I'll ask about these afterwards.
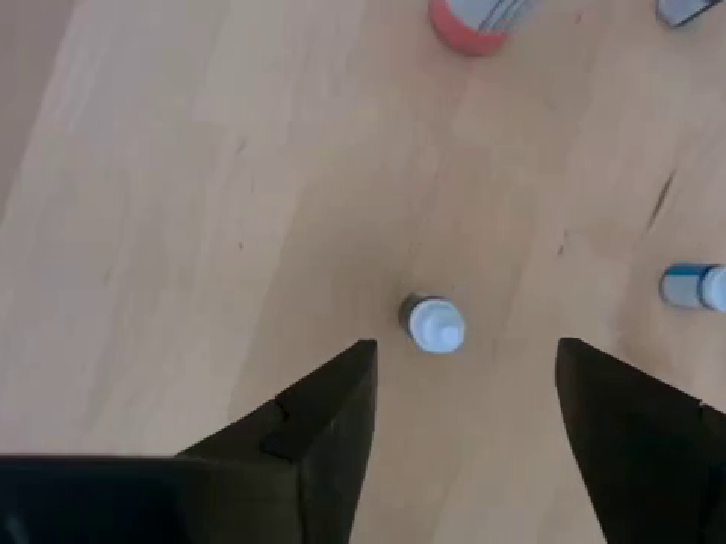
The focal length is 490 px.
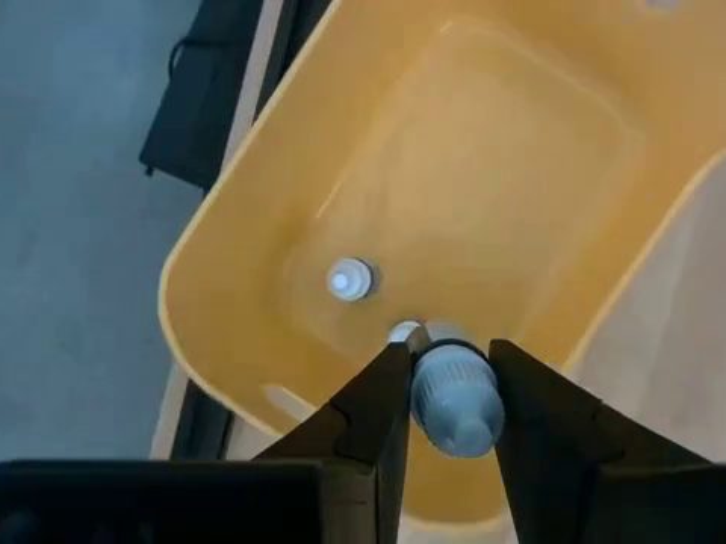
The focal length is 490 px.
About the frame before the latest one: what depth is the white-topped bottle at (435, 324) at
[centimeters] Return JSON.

{"estimate_cm": 18.3}

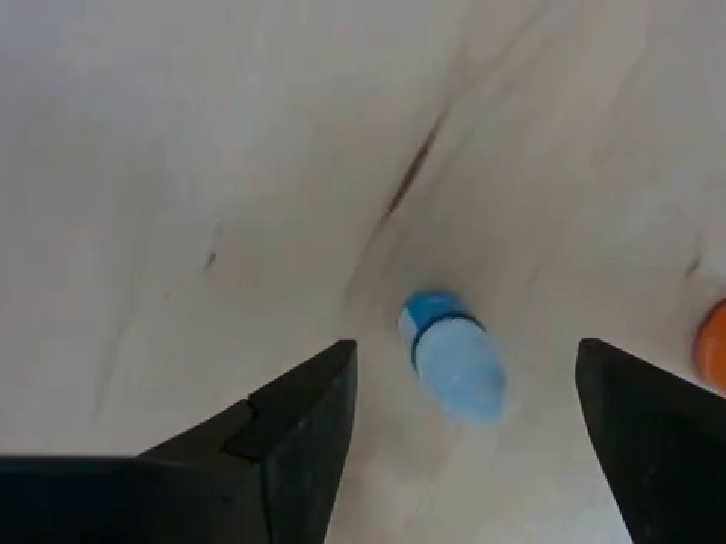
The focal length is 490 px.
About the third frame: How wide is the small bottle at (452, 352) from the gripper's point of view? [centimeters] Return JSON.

{"estimate_cm": 1.8}

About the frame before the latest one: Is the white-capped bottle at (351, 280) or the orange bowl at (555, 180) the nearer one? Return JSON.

{"estimate": "white-capped bottle"}

